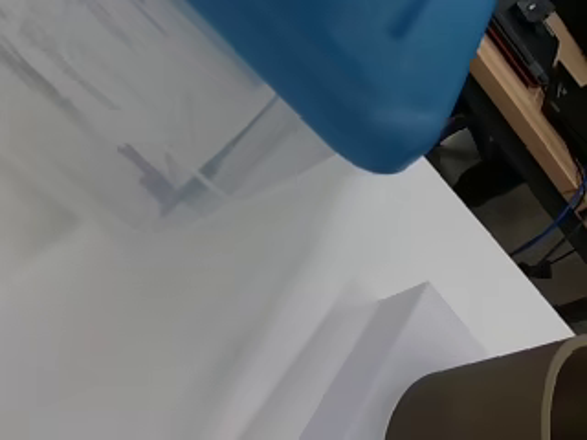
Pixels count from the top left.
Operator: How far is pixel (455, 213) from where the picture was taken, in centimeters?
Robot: 56.3
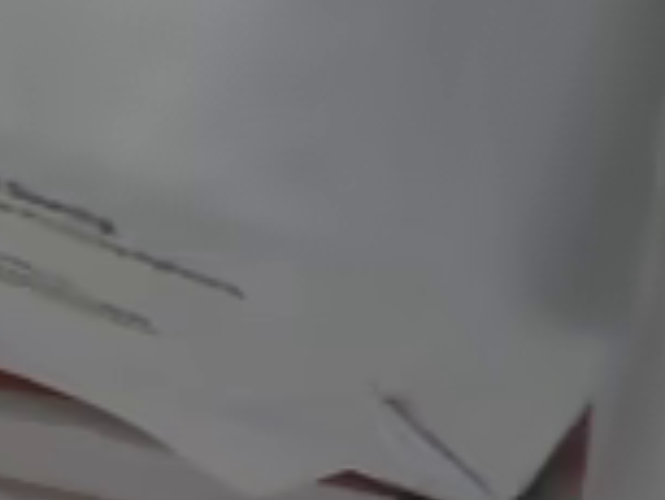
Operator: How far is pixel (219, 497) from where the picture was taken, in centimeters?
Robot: 25.7
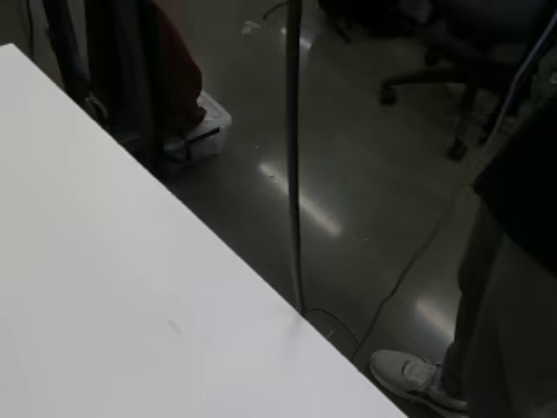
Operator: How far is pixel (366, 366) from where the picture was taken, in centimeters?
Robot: 120.0
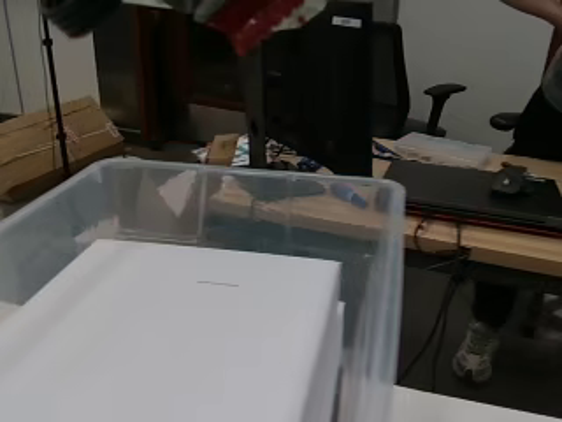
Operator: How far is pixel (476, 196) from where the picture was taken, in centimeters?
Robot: 104.4
